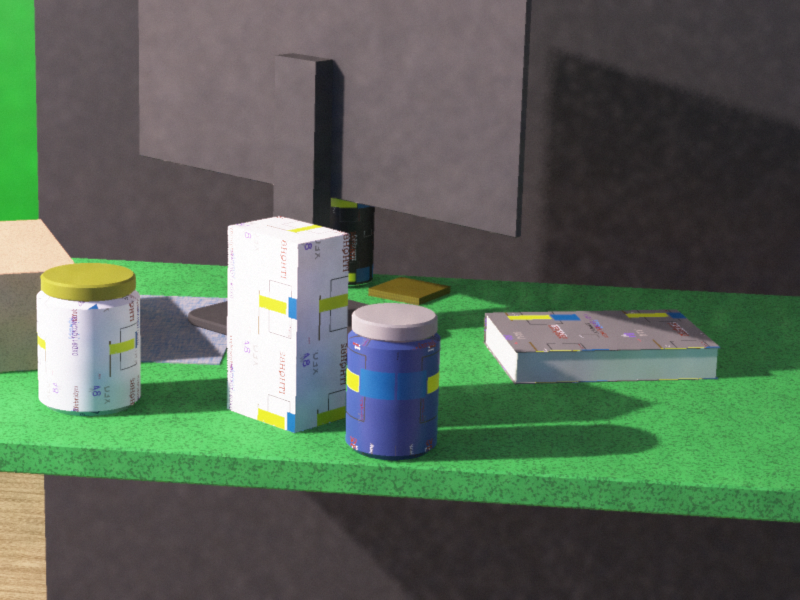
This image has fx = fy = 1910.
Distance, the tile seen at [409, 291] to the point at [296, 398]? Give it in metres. I'd say 0.47 m.
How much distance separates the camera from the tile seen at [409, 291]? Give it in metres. 2.09 m from the camera.
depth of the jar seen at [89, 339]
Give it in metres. It's about 1.66 m away.
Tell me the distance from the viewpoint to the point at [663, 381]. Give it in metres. Roughly 1.83 m from the viewpoint.
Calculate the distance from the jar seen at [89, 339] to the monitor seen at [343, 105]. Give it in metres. About 0.38 m apart.
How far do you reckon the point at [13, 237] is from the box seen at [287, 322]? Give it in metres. Roughly 0.40 m in a straight line.
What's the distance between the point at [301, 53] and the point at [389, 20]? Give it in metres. roughly 0.12 m
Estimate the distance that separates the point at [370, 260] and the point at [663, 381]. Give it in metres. My estimate is 0.44 m.
